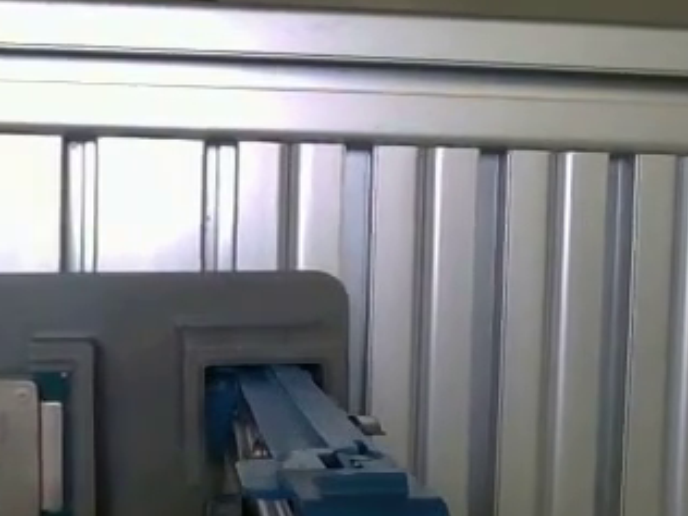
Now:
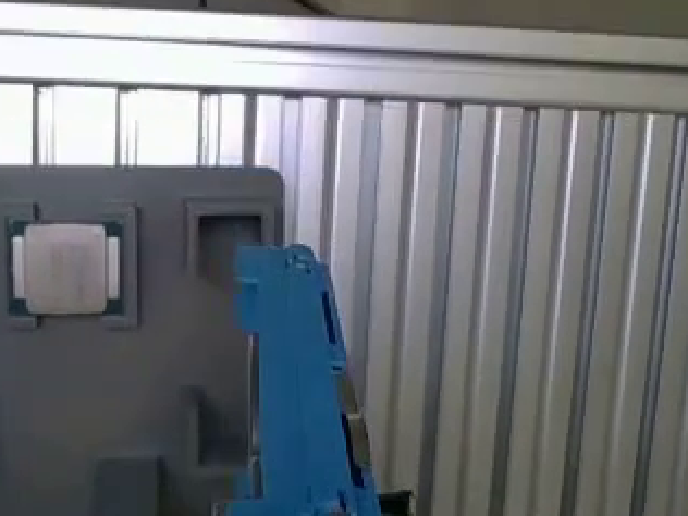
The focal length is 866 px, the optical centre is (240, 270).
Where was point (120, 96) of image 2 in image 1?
[69, 149]
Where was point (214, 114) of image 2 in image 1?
[229, 179]
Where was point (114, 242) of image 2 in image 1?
[54, 411]
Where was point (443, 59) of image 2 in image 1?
[605, 84]
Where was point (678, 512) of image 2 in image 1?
out of view
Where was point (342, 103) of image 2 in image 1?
[445, 157]
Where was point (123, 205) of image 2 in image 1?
[70, 343]
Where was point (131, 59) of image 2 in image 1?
[86, 89]
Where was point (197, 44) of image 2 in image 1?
[197, 62]
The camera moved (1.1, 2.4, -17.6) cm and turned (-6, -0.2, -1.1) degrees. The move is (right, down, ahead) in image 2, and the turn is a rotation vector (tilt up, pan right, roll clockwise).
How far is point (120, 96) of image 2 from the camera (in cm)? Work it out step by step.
Same point in image 1: (69, 149)
Lens distortion: small
Without the rotation = (69, 149) rotated by (6, 0.2, 1.1) degrees = (72, 52)
Shift in x = 72 - 120 = -48 px
Pixels from centre = 72 - 240 = -168 px
Depth = (focal length * move right - pixels from centre * move ahead) / shift = (866 * 1.1 - (-168) * (-17.6)) / (-48) = (952.6 - 2956.8) / (-48) = -2004.2 / (-48) = 41.8 cm
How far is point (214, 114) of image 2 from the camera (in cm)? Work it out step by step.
Same point in image 1: (229, 179)
Lens distortion: small
Without the rotation = (229, 179) rotated by (6, 0.2, 1.1) degrees = (235, 86)
Shift in y = 86 - 114 = -28 px
Pixels from centre = 86 - 270 = -184 px
Depth = (focal length * move down - pixels from centre * move ahead) / shift = (866 * 2.4 - (-184) * (-17.6)) / (-28) = (2078.4 - 3238.4) / (-28) = -1160 / (-28) = 41.4 cm
